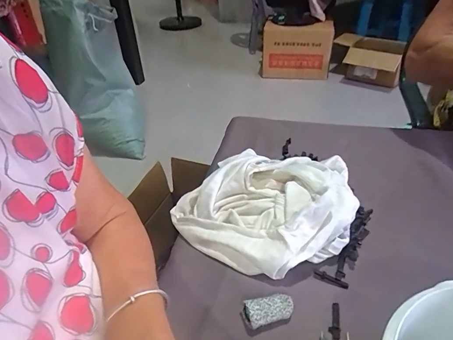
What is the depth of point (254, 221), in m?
0.364
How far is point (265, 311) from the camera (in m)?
0.299
